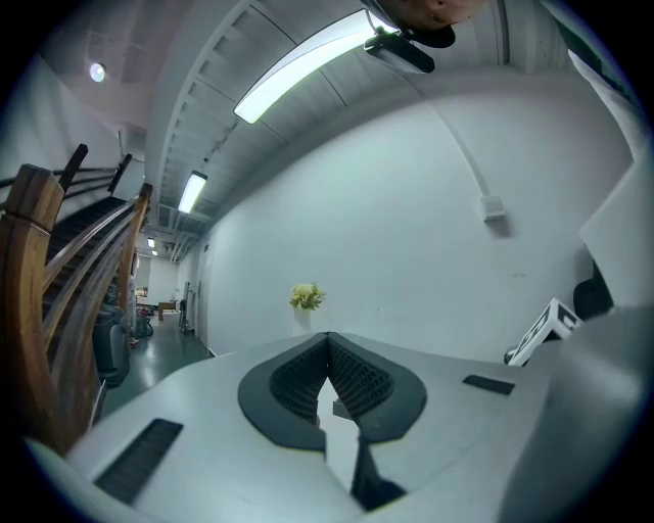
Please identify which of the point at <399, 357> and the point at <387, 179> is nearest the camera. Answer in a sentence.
The point at <399, 357> is nearer.
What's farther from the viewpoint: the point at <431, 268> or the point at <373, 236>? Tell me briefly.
the point at <373, 236>
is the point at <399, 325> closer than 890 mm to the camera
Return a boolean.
True
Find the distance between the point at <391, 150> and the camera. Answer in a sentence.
It's roughly 723 mm from the lens.
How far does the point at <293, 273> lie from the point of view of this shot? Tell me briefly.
1007 mm, roughly.
